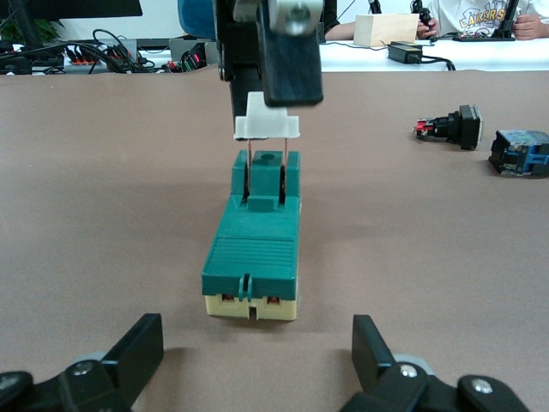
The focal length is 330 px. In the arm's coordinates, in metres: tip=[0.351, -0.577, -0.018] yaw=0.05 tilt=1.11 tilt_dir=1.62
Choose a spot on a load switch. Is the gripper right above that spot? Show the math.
Load switch: pixel (252, 250)
Where the gripper would land: (256, 335)
Offset right in the picture ≈ -0.002 m
Offset up in the picture ≈ 0.022 m
Picture right, in the arm's axes = (cos(yaw), sin(yaw)) = (cos(0.05), sin(0.05)) = (0.999, 0.050)
Picture up, in the arm's axes = (-sin(yaw), cos(yaw)) = (-0.050, 0.999)
Move = offset right × picture right + offset up × picture up = -0.002 × (0.999, 0.050) + 0.022 × (-0.050, 0.999) = (-0.003, 0.022) m
Goal = tip + move = (0.351, -0.577) + (-0.003, 0.022) = (0.348, -0.555) m
Length of the move = √((-0.003)² + 0.022²) = 0.022 m
Lined up (within 0.02 m)? 0.022 ≥ 0.02, so no
